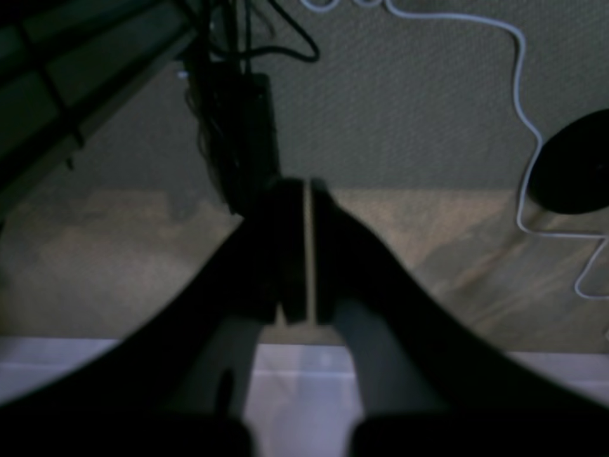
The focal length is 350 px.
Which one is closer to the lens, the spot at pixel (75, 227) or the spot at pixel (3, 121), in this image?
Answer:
the spot at pixel (3, 121)
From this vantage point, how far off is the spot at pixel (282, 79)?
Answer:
53.8 centimeters
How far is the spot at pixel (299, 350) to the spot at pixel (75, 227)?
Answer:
68.5 centimeters
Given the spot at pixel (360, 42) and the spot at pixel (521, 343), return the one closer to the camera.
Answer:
the spot at pixel (360, 42)
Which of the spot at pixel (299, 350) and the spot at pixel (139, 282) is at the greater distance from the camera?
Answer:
the spot at pixel (299, 350)
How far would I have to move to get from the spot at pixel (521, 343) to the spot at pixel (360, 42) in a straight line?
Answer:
94.2 centimeters
